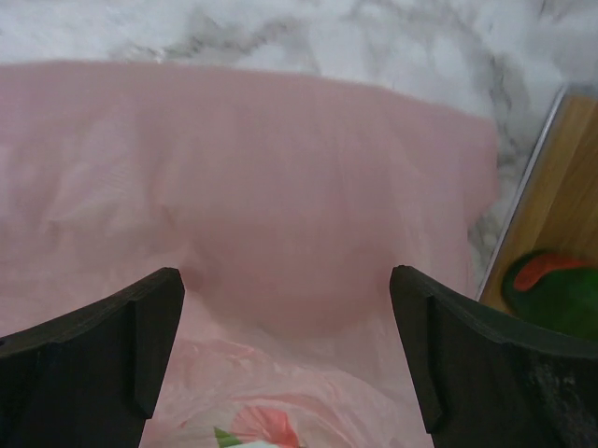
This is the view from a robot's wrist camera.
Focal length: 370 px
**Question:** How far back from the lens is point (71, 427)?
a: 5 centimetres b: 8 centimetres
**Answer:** b

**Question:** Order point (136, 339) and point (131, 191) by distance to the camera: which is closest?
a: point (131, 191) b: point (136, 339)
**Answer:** b

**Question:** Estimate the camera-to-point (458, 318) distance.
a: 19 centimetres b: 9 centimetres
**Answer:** b

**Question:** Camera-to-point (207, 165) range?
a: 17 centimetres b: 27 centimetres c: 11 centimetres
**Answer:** b

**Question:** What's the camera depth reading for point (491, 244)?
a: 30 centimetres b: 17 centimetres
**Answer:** a

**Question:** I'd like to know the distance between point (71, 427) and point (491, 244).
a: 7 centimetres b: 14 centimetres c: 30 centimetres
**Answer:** c

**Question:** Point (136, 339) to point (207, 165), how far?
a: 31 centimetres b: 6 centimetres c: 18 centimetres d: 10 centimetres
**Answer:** c

